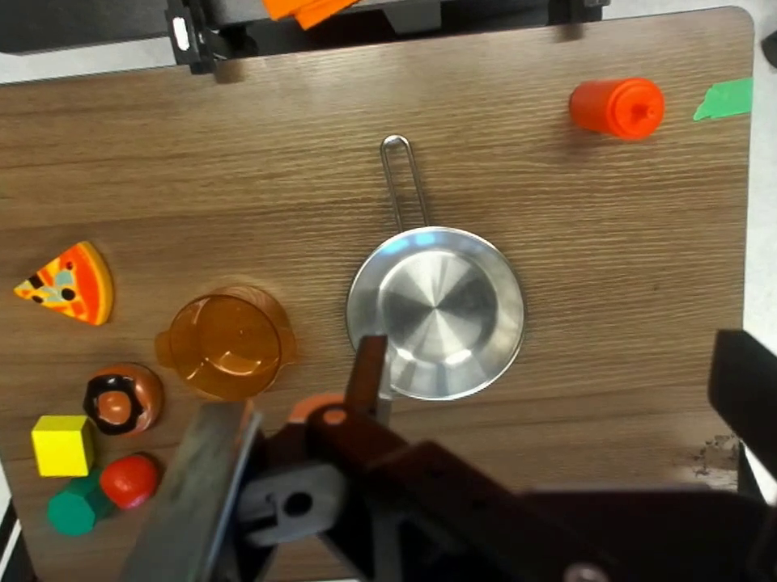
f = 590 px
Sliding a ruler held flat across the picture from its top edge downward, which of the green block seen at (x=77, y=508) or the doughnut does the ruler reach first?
the doughnut
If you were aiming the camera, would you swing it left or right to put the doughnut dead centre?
left
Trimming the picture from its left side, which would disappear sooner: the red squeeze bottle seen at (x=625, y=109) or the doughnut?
the doughnut
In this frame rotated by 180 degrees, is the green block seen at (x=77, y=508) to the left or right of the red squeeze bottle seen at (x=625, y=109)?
right
